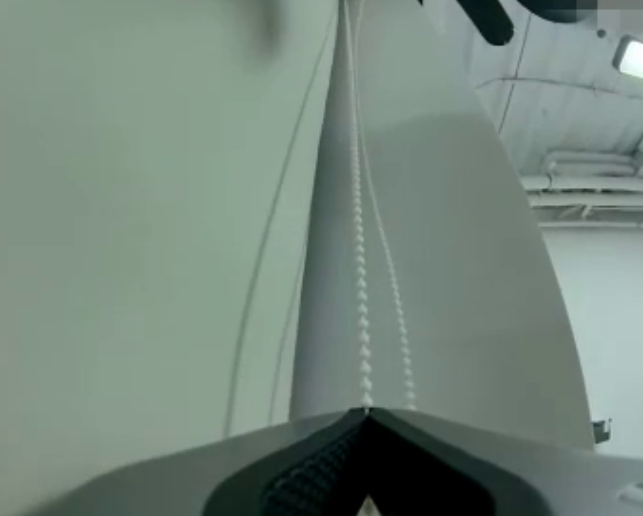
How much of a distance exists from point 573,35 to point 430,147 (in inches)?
69.53

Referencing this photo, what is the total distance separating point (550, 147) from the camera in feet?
5.350

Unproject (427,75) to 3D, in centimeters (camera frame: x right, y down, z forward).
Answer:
(15.0, -28.0, 37.6)

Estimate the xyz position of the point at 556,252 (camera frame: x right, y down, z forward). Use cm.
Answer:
(179.4, -6.6, 176.6)

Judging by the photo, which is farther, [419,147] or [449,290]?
[419,147]

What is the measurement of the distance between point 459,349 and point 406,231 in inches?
4.48

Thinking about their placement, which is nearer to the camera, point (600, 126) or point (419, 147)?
point (419, 147)

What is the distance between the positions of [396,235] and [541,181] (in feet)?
6.309

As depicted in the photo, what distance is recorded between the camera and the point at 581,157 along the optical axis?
61.02 inches

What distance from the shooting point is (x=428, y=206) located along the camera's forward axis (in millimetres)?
257

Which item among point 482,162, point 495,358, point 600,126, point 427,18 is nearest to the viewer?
point 495,358

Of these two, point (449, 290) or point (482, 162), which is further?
point (482, 162)

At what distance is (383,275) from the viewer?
23.0 centimetres

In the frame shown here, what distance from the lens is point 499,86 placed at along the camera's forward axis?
137.3cm

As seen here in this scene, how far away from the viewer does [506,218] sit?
0.754ft

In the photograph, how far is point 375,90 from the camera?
37.5cm

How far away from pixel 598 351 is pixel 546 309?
2173mm

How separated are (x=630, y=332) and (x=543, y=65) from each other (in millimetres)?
1968

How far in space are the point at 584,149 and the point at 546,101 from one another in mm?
616

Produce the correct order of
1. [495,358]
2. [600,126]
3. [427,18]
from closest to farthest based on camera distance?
1. [495,358]
2. [427,18]
3. [600,126]

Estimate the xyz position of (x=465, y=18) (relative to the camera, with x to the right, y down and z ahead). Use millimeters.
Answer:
(662, -1221, 1090)

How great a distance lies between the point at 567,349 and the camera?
162 millimetres

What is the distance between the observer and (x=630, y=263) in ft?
5.048
